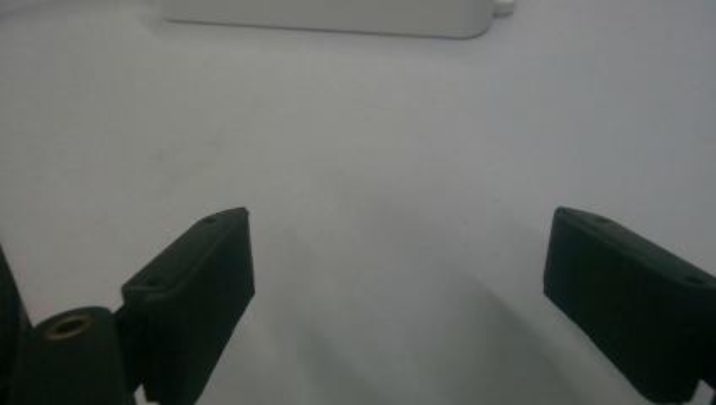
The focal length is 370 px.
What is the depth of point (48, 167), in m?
0.162
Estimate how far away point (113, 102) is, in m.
0.186
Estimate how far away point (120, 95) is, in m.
0.188
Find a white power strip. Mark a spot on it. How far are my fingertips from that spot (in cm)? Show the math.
Where the fingertips would meet: pixel (386, 223), depth ≈ 11.2 cm
White power strip: pixel (448, 19), depth ≈ 18.7 cm
Forward = object depth - fingertip depth = 18.7 - 11.2 = 7.5 cm
Right of the fingertips ≈ 3.8 cm
Down from the fingertips ≈ -10.0 cm
Straight-line distance = √(forward² + right² + down²) = √(7.5² + 3.8² + (-10.0)²) = 13.1 cm
